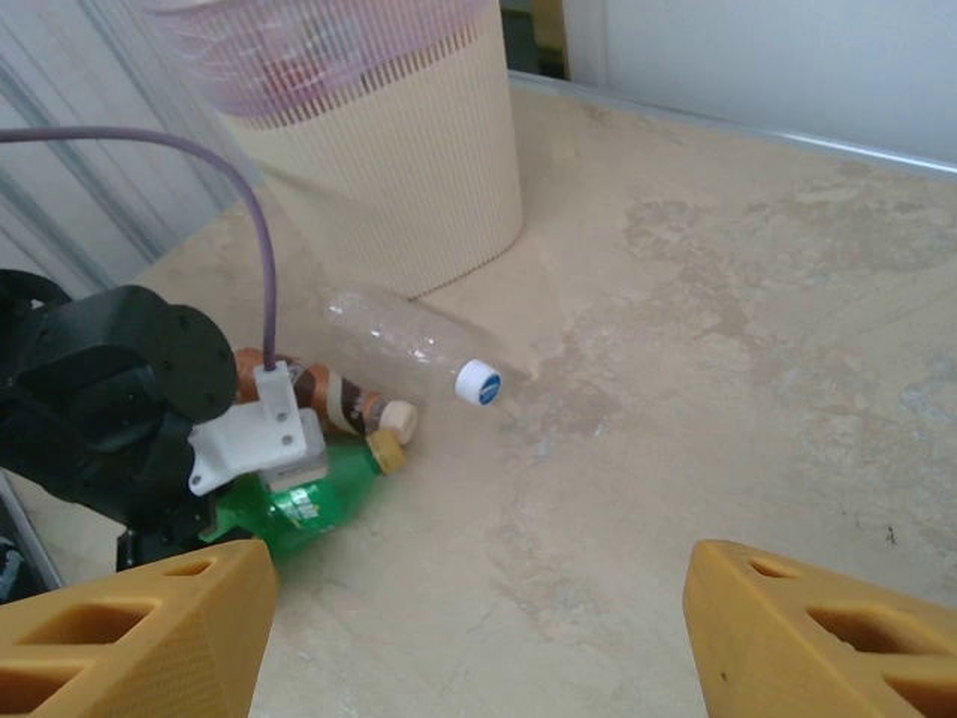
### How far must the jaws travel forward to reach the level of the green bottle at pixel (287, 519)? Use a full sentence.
The fingertips would draw level with the green bottle at pixel (287, 519) after a forward move of 9.0 inches.

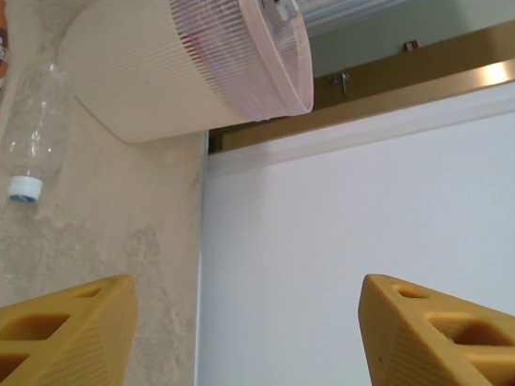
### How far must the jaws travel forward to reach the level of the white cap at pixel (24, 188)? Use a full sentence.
The fingertips would draw level with the white cap at pixel (24, 188) after a forward move of 10.0 inches.

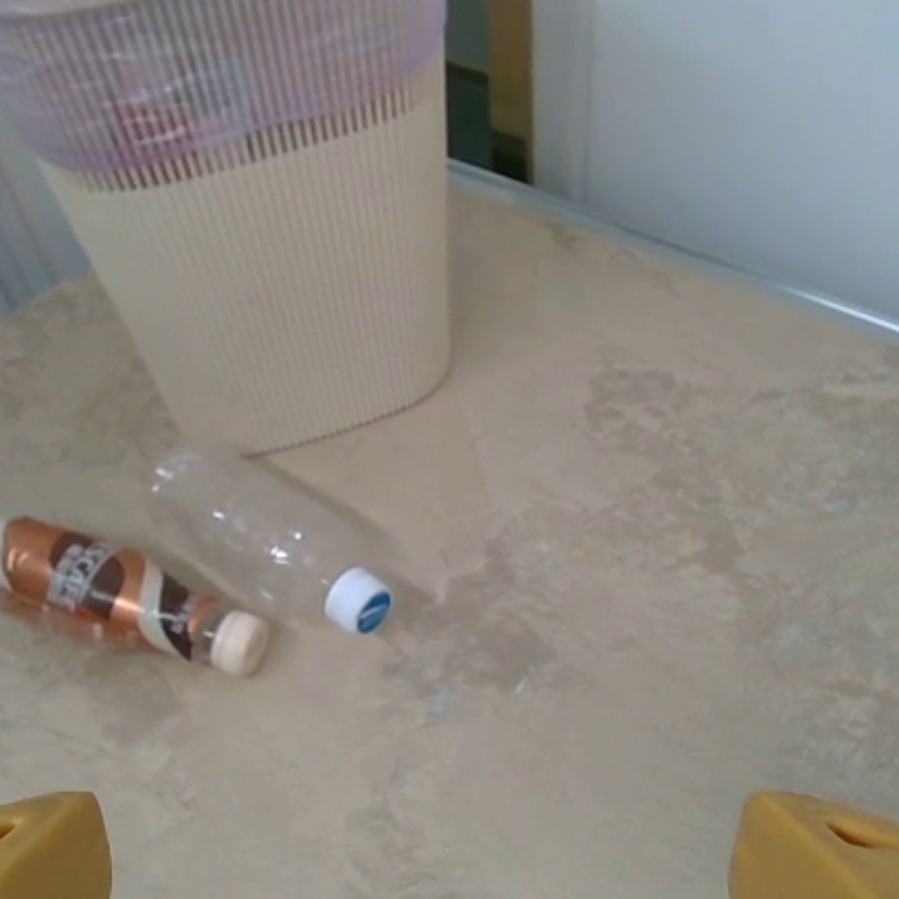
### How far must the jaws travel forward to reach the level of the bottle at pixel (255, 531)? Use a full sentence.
The fingertips would draw level with the bottle at pixel (255, 531) after a forward move of 13.7 inches.

